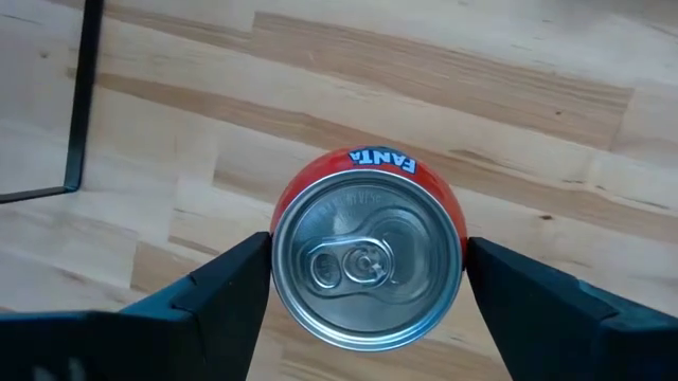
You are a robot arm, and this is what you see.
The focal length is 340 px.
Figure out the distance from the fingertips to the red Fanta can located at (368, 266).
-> 1.1 cm.
